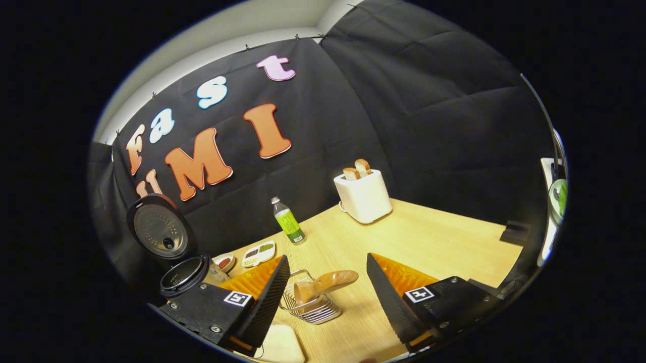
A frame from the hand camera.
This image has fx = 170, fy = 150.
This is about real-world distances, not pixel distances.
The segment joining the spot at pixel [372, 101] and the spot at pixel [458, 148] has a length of 56.6 cm.
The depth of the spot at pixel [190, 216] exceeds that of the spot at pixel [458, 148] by 15.6 cm.
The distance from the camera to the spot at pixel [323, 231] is 61.0 cm.
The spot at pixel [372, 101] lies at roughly 80.1 cm from the camera.
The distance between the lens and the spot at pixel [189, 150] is 62.8 cm.
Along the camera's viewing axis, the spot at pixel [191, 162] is 64.1 cm out.
